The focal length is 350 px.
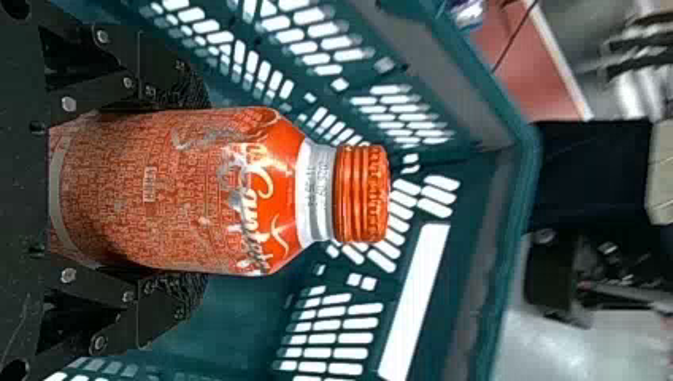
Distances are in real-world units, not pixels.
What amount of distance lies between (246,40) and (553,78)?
3177 millimetres

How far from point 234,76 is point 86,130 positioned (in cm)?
22.9

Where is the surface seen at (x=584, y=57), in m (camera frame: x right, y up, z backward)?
(2.346, 1.241, -3.215)

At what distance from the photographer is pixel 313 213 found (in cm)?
13.4

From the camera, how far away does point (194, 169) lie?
0.399 ft

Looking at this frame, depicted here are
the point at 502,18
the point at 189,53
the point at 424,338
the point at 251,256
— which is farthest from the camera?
the point at 502,18

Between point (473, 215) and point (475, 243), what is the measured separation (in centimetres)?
2.6

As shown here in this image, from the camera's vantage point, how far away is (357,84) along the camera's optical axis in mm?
288

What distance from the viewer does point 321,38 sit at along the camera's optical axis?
9.93 inches

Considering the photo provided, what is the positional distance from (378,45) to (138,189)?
18.1 cm

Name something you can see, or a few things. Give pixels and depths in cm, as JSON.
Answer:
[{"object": "teal basket", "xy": [492, 316], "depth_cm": 23.9}, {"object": "bottle", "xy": [175, 191], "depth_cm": 12.2}]

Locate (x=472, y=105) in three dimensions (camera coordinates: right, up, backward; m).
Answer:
(0.102, 0.063, -0.259)

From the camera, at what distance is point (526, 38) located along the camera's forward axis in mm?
2516

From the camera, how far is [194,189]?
12.0 centimetres

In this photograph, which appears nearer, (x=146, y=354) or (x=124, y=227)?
(x=124, y=227)

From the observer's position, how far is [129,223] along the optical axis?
128 mm

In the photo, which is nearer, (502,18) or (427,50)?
(427,50)

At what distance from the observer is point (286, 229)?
5.12 inches
